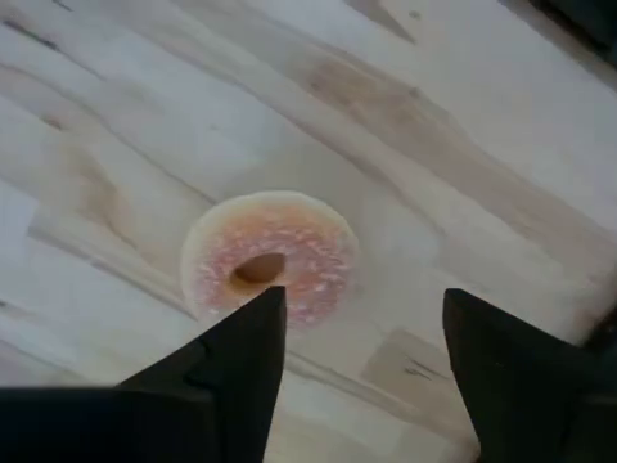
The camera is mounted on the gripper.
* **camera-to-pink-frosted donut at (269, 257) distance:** 210 mm
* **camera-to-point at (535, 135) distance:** 217 mm
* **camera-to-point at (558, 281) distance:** 240 mm
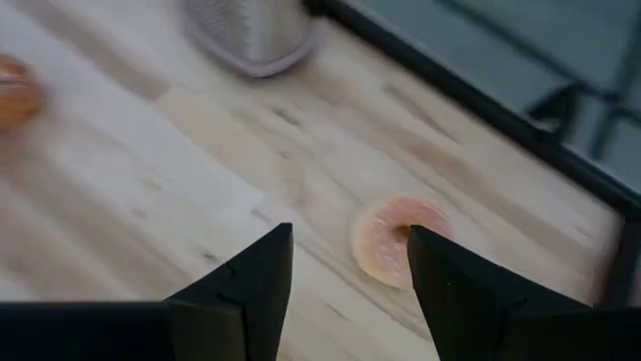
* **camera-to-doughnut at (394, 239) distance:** 278 mm
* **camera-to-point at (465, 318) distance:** 71 mm
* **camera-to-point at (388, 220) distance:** 284 mm
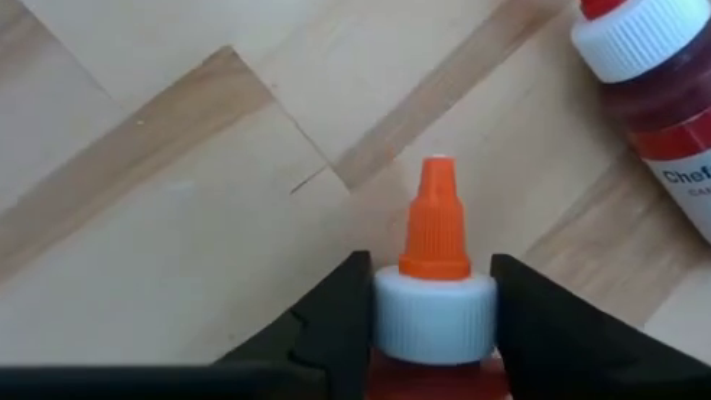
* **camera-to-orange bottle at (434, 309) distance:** 88 mm
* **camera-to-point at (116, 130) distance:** 100 mm
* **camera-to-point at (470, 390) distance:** 89 mm
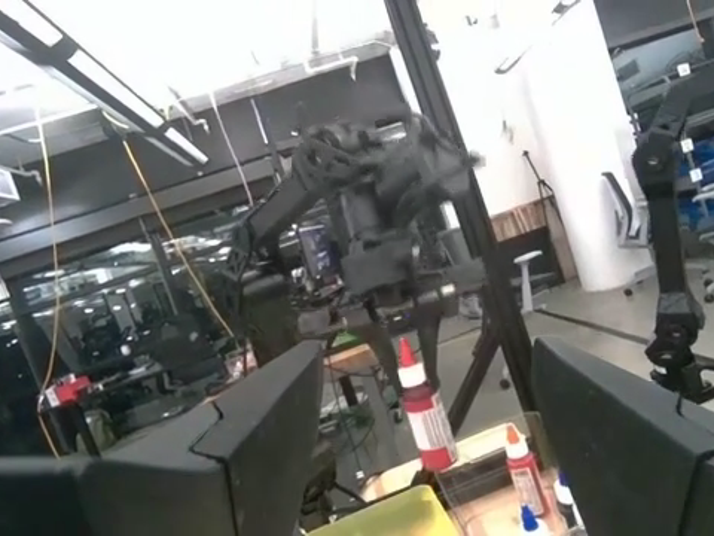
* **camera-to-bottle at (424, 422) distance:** 432 mm
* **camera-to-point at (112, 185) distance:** 4496 mm
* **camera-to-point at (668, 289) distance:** 714 mm
